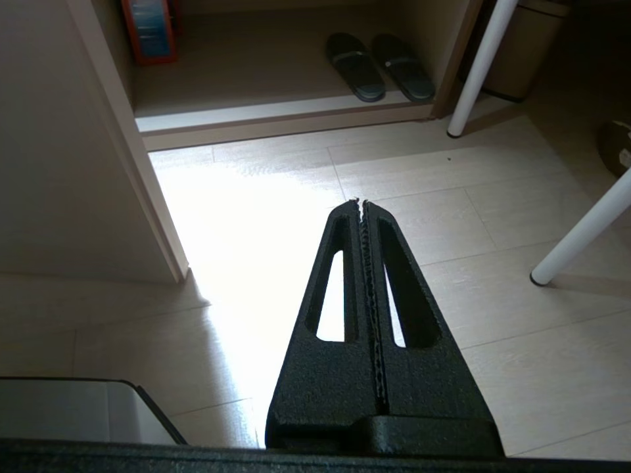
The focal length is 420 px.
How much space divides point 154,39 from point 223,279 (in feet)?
2.190

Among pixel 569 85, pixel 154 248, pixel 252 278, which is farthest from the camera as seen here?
pixel 569 85

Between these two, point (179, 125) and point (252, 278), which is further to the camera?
point (179, 125)

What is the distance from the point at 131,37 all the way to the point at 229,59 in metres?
0.247

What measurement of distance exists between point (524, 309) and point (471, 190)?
0.321m

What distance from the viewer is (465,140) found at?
1144 mm

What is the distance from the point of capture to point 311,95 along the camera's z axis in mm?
1116

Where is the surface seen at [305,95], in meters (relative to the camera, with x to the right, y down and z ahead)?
(-0.026, -0.371, 1.115)

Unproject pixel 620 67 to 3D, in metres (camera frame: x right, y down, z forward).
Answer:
(0.994, -0.549, 1.358)

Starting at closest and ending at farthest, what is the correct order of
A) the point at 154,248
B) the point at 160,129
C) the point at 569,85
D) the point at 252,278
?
1. the point at 154,248
2. the point at 252,278
3. the point at 160,129
4. the point at 569,85

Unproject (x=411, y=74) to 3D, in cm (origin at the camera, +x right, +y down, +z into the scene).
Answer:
(26.1, -43.9, 114.2)

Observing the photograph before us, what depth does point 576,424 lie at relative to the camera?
0.754 meters

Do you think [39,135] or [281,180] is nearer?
[39,135]

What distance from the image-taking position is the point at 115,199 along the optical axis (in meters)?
0.644

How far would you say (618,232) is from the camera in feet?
3.251

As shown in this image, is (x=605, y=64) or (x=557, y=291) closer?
(x=557, y=291)

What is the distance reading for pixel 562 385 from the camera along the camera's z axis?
0.794 metres

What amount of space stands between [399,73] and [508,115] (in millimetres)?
344

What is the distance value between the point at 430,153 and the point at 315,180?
320 millimetres

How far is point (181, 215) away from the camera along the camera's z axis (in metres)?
0.967

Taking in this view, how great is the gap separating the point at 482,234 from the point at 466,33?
1.579 ft

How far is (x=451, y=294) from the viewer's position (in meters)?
0.894

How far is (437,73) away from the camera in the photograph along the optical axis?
43.67 inches
